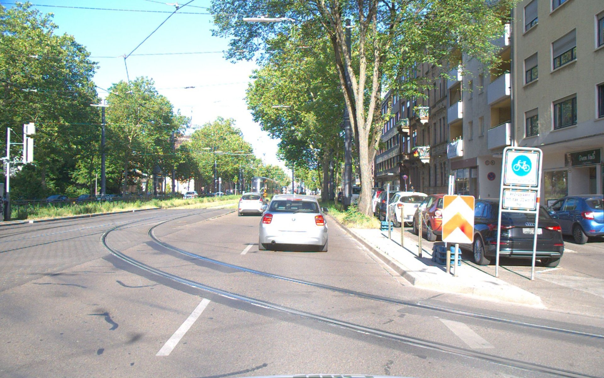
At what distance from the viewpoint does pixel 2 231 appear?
61.2ft

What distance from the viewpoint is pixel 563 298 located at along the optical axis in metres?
7.25

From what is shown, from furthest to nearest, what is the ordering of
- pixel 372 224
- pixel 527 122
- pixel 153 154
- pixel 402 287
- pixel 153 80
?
pixel 153 154 → pixel 153 80 → pixel 527 122 → pixel 372 224 → pixel 402 287

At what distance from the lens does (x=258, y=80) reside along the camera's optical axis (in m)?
49.6

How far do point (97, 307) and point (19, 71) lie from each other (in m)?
38.7

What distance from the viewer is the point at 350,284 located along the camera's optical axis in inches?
316

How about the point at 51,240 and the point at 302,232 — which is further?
the point at 51,240

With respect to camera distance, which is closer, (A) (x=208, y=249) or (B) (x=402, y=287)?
(B) (x=402, y=287)

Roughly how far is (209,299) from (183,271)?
2621 mm

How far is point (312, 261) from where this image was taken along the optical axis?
10592 millimetres

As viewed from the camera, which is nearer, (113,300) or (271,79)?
(113,300)

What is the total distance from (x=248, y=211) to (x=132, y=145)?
138 ft

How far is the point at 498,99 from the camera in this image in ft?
103

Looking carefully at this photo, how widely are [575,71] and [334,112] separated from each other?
21509 millimetres

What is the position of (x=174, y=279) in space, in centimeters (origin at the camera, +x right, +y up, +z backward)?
(-223, -149, -856)

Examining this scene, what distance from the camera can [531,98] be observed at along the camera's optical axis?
89.6 ft

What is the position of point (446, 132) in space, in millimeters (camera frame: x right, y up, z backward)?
(12009, 4379, -43626)

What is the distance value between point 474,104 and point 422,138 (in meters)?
18.0

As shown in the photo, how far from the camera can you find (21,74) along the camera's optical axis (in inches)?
1695

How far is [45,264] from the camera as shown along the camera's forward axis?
31.6 feet

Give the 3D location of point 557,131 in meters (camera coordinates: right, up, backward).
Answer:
(12.05, 2.49, -24.46)

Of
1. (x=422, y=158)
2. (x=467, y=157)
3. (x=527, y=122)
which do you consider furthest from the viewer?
(x=422, y=158)

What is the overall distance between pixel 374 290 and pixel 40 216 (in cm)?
2307
